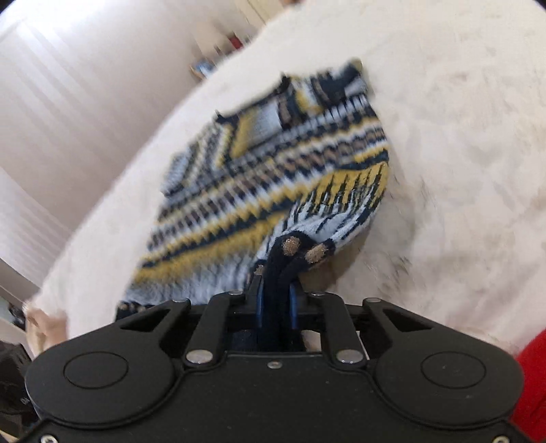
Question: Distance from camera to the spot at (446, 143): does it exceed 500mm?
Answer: no

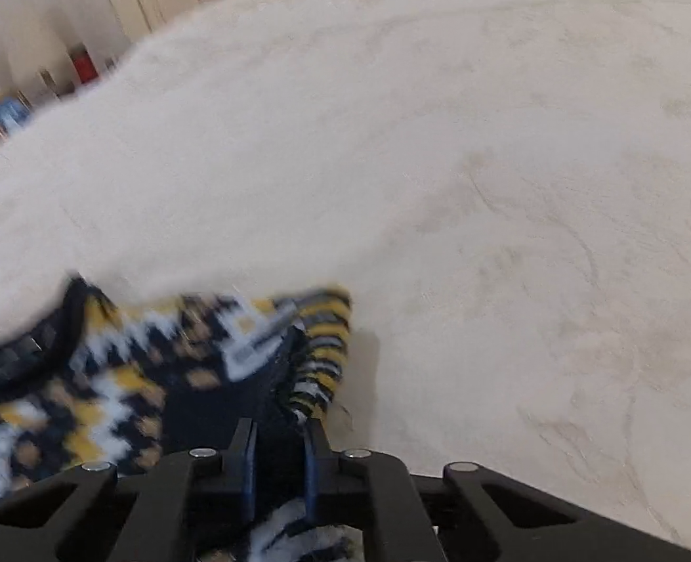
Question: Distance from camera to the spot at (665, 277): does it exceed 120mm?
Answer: yes

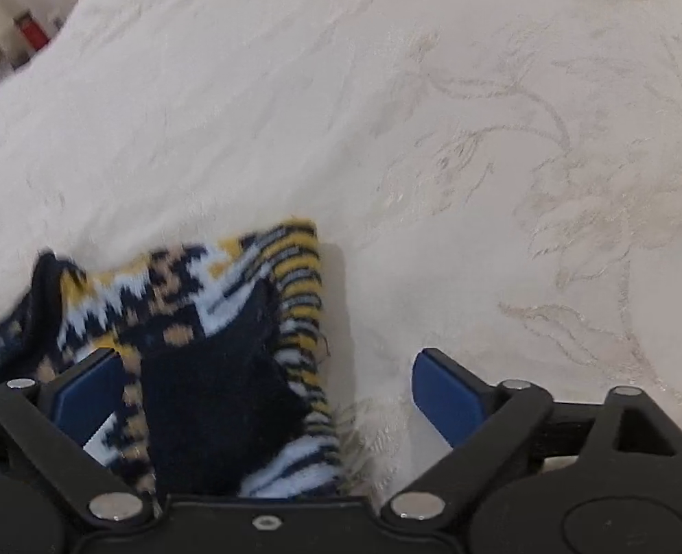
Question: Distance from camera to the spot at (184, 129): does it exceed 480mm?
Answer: no

